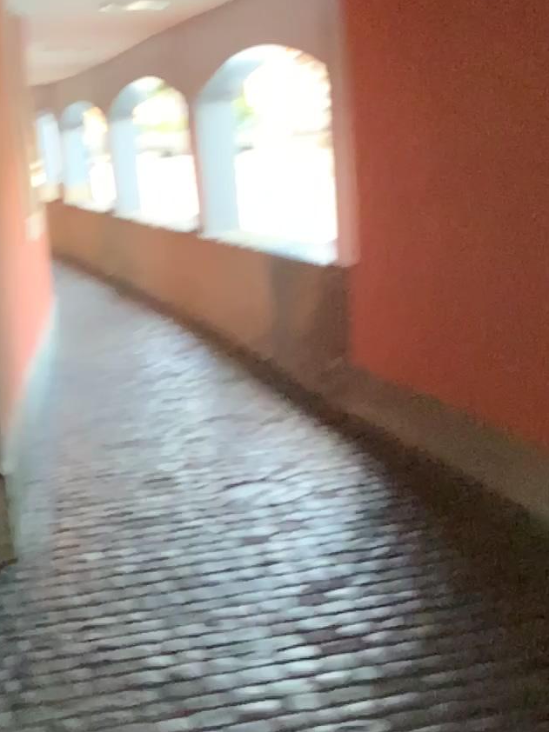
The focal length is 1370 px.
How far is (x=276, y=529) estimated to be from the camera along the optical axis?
4427mm

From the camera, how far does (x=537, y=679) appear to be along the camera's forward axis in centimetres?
319

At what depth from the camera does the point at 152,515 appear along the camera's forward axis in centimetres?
465

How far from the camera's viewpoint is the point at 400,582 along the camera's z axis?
389 cm

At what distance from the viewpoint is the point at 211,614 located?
3.71 m

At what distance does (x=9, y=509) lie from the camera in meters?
4.77
